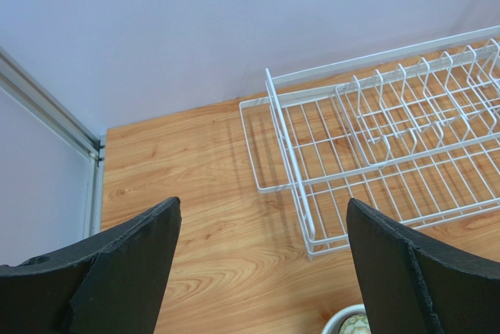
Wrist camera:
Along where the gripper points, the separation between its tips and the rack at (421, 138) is 283mm.
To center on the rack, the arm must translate right.
